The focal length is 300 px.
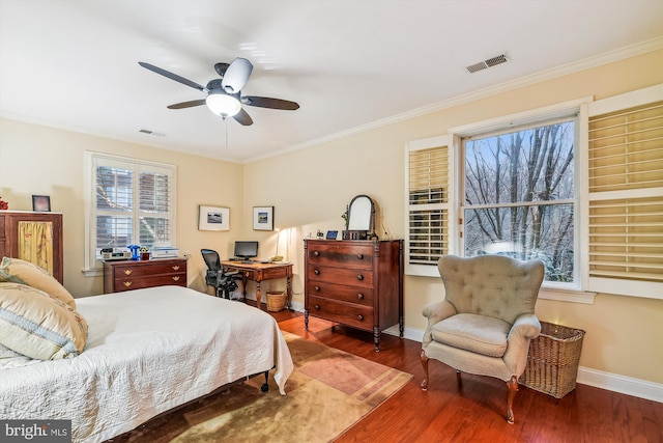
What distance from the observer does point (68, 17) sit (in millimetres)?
1941

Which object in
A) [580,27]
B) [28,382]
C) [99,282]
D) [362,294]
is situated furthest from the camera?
[99,282]

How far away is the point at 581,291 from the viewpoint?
247cm

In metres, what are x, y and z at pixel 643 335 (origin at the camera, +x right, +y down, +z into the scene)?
(2.39, 0.87, 2.28)

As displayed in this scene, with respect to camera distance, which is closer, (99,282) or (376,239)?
(376,239)

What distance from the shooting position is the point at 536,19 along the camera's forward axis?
1.99m

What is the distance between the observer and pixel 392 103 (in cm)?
328

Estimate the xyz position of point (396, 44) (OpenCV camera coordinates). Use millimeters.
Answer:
(488, -1336, 2240)

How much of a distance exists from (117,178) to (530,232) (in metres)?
5.34

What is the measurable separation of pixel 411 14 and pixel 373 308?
2.63 m

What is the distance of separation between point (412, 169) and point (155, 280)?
12.7ft

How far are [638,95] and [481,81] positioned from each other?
3.73 feet

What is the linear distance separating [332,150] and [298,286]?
2207mm

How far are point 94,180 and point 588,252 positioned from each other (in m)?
5.73

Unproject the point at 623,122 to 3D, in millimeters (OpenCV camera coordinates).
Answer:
(2301, -777, 2344)

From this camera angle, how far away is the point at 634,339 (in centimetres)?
231

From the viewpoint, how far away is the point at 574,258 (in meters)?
2.62

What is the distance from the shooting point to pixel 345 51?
2.33 metres

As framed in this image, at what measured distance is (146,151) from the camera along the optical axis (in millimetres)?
4652

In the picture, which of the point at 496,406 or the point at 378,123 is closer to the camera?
the point at 496,406

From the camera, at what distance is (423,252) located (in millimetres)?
3377

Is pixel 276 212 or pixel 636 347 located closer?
pixel 636 347

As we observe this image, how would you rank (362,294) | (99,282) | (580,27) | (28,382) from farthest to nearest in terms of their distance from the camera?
(99,282) > (362,294) > (580,27) > (28,382)
